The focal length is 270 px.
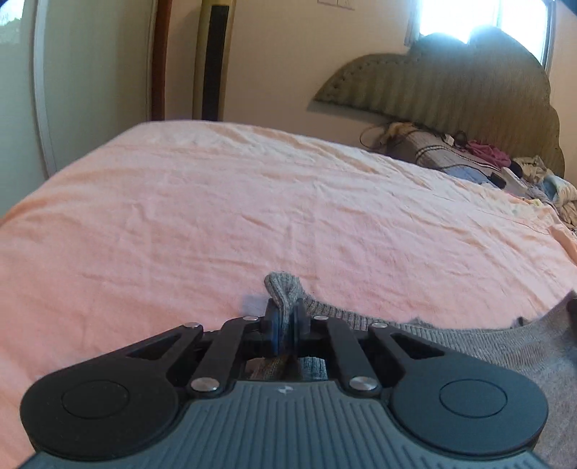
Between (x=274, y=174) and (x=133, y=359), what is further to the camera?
(x=274, y=174)

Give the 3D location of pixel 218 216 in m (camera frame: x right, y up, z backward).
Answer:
(-0.065, 0.024, -0.260)

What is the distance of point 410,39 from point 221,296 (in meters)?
1.36

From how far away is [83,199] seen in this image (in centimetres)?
24.2

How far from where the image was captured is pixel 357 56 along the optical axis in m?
0.97

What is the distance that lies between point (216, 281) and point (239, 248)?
43 millimetres

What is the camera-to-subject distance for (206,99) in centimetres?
89.2

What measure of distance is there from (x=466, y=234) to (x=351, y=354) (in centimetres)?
34.6

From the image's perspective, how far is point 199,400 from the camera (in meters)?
0.05

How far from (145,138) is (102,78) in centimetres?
57.7

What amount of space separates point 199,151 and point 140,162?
0.09 metres

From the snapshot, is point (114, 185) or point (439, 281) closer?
point (439, 281)

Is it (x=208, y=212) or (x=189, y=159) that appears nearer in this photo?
(x=208, y=212)

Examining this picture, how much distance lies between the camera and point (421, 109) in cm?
106.9

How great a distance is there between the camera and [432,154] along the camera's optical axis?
2.708 feet

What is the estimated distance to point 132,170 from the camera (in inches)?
12.01

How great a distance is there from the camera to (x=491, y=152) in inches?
41.03

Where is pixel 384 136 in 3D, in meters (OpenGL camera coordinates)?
(0.449, 0.464, -1.091)

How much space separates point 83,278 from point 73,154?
2.271 feet

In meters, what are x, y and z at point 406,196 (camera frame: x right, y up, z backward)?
(0.182, 0.066, -0.372)

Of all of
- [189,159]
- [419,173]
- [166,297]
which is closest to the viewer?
[166,297]

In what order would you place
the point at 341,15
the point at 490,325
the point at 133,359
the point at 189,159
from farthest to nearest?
the point at 341,15 > the point at 189,159 > the point at 490,325 > the point at 133,359

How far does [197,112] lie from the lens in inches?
36.78
